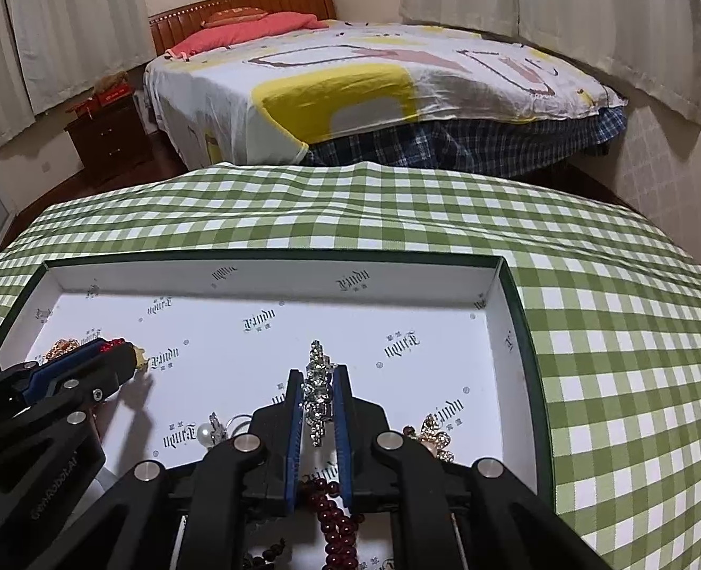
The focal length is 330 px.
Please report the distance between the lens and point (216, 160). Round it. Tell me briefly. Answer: 20 inches or so.
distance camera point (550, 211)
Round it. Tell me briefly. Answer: I'd say 11 inches.
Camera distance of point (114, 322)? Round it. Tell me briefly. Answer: Its depth is about 7 inches.
